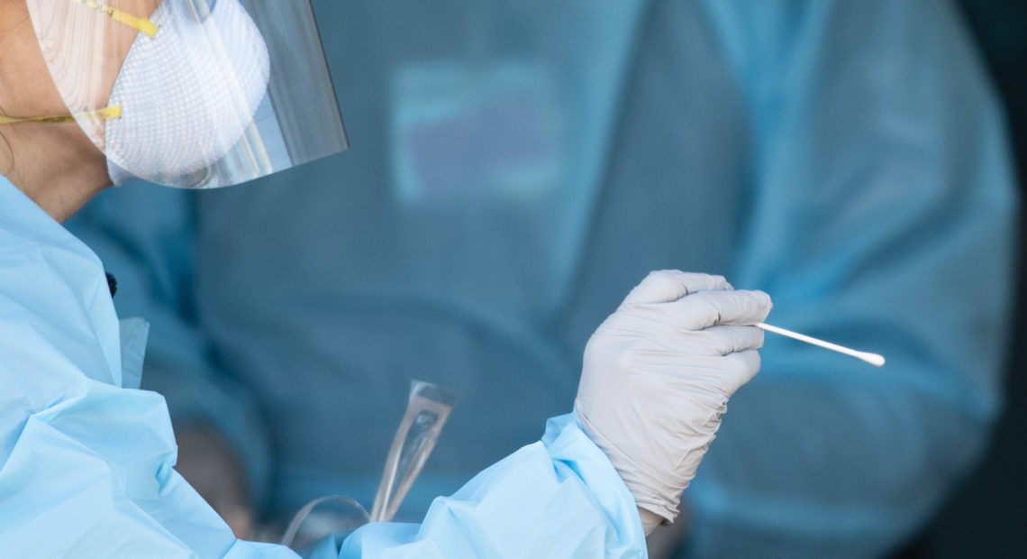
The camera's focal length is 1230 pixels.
The real-world distance between the cotton swab near (824, 344) and the white latex glove near (667, 380) is approximately 8.7 centimeters.
The white latex glove near (667, 380) has a width of 8.3 centimeters.
